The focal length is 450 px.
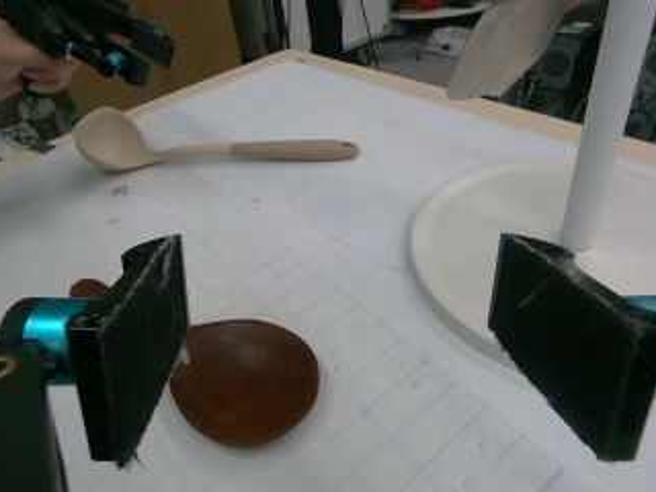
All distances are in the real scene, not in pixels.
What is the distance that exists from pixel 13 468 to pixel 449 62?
2600 millimetres

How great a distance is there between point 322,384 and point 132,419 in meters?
0.19

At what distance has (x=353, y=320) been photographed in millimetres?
283

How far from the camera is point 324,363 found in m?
0.26

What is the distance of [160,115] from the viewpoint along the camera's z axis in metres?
0.59

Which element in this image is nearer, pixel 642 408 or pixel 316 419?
pixel 642 408

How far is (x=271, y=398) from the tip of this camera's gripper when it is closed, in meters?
0.15

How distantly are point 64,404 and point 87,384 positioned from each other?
0.24 meters

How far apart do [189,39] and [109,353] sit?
6.729 feet

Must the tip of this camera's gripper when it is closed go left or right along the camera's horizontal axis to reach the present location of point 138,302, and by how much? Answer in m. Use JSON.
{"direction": "left", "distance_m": 0.033}

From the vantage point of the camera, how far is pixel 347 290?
11.93 inches

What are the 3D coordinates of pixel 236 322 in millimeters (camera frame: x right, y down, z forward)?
(-57, 48, 272)

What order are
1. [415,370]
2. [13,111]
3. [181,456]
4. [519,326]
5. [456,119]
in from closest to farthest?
1. [519,326]
2. [181,456]
3. [415,370]
4. [456,119]
5. [13,111]

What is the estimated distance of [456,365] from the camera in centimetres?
25.1

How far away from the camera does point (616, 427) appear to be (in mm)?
73

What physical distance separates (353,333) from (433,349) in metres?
0.05

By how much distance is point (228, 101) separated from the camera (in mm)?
595

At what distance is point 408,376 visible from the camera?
0.25 metres

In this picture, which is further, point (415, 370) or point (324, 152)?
point (324, 152)

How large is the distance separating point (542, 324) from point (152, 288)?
0.07 m

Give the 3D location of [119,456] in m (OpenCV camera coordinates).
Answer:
(-0.033, 0.033, 0.068)

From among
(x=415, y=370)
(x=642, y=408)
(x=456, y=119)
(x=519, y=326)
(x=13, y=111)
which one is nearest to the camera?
(x=642, y=408)

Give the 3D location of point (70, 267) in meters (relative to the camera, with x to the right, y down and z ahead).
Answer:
(-0.217, 0.018, 0.358)

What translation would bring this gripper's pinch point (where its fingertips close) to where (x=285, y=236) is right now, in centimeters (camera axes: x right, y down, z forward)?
(-3.4, -1.6, 24.2)

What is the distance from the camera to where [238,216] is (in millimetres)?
386

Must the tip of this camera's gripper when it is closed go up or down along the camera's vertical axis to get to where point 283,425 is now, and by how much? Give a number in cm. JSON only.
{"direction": "down", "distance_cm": 8.1}
